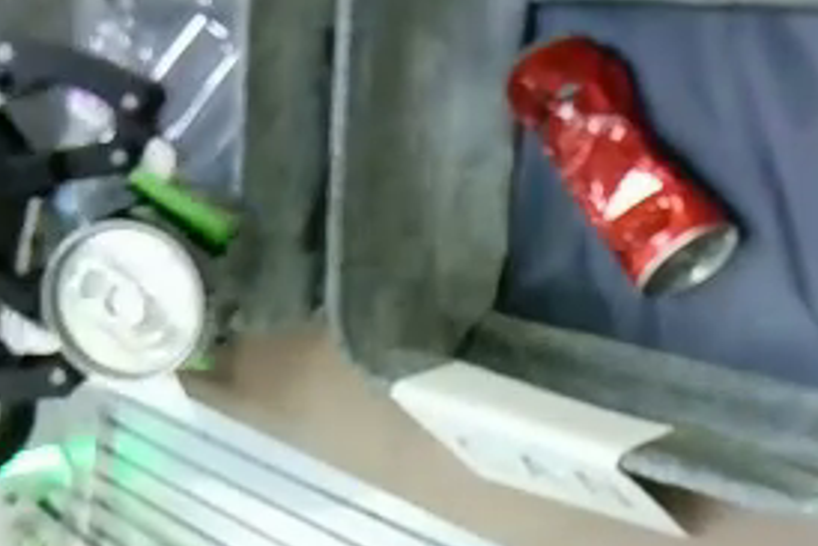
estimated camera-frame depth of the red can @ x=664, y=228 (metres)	0.458
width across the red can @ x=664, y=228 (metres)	0.043
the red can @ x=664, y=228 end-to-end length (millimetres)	132
